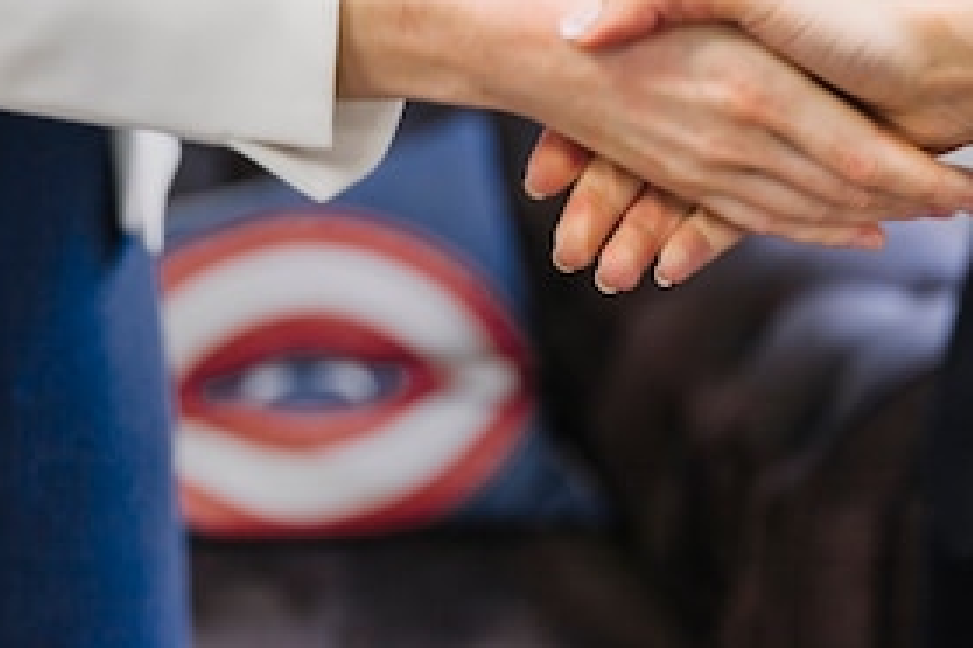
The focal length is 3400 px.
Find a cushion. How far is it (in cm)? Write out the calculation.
Location: (362, 352)
Endpoints: (250, 180), (474, 523)
Apparent size = √((474 − 250)² + (523 − 180)²) = 410 px
Physical size ≈ 29.2 cm
Distance = focal length × physical size / apparent size = 3400 × 29.2 / 410 = 242.1 cm
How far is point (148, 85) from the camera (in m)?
1.24
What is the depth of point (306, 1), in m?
1.25
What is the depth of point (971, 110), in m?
1.30
